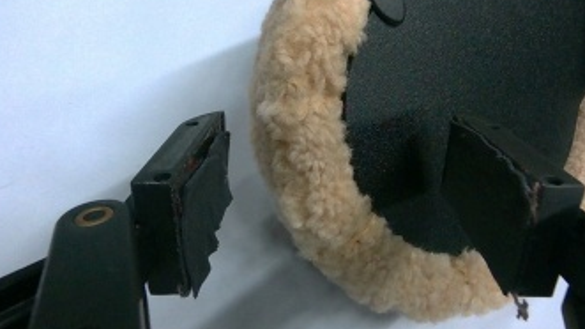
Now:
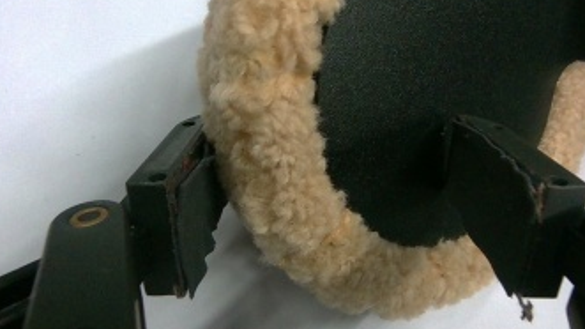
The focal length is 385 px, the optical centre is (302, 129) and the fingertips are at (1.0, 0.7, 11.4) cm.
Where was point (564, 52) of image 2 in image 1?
out of view
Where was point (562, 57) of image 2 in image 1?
[584, 81]
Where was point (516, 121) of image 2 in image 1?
[538, 140]
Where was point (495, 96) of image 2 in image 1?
[514, 116]
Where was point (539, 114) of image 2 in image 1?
[563, 134]
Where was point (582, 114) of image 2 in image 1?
out of view
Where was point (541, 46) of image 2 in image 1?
[560, 71]
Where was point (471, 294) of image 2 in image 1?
[499, 306]
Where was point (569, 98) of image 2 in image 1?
out of view
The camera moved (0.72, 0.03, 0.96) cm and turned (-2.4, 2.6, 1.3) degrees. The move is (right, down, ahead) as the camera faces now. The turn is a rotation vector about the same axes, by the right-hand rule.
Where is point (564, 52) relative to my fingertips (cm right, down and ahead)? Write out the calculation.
In image 1: out of view, so can't triangulate
Depth by eye ≈ 13.5 cm
Right of the camera = (x - centre x) * depth / focal length = (564 - 302) * 13.5 / 385 = 9.2 cm
Down from the camera = (y - centre y) * depth / focal length = (52 - 129) * 13.5 / 385 = -2.7 cm
Offset = (right, down, depth) - fingertips = (9.2, -2.7, 13.5) - (1.0, 0.7, 11.4) = (8.2, -3.4, 2.1) cm
Is that point where the fingertips would close? no
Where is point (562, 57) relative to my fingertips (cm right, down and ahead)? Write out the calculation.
In image 1: (584, 81)
Lens distortion: small
With the camera's turn undone = (584, 81) rotated by (2.4, -2.6, -1.3) degrees = (558, 60)
Parallax in x = 558 - 562 = -4 px, too small to triangulate
Depth by eye ≈ 13.5 cm
Right of the camera = (x - centre x) * depth / focal length = (562 - 302) * 13.5 / 385 = 9.1 cm
Down from the camera = (y - centre y) * depth / focal length = (57 - 129) * 13.5 / 385 = -2.5 cm
Offset = (right, down, depth) - fingertips = (9.1, -2.5, 13.5) - (1.0, 0.7, 11.4) = (8.1, -3.2, 2.1) cm
Is that point where the fingertips would close? no
